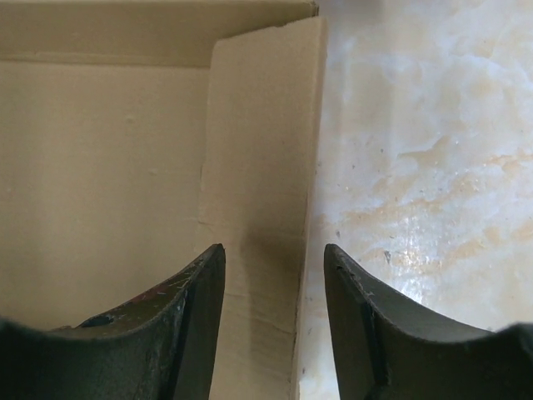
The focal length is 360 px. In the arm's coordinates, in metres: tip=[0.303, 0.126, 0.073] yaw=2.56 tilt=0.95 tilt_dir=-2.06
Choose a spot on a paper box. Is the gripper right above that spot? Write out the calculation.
Paper box: at (126, 108)
Where the gripper would land: (276, 251)
Error right in the picture ≈ -0.101 m
Error up in the picture ≈ 0.082 m
Picture right, in the arm's axes = (cos(yaw), sin(yaw)) = (cos(2.56), sin(2.56)) = (-0.836, 0.549)
Picture up, in the arm's axes = (-sin(yaw), cos(yaw)) = (-0.549, -0.836)
Move = error right × picture right + error up × picture up = -0.101 × (-0.836, 0.549) + 0.082 × (-0.549, -0.836) = (0.039, -0.124) m
Goal = tip + move = (0.303, 0.126) + (0.039, -0.124) = (0.342, 0.002) m
Length of the move = √(0.039² + (-0.124)²) = 0.130 m
Lined up (within 0.02 m)? 0.130 ≥ 0.02, so no
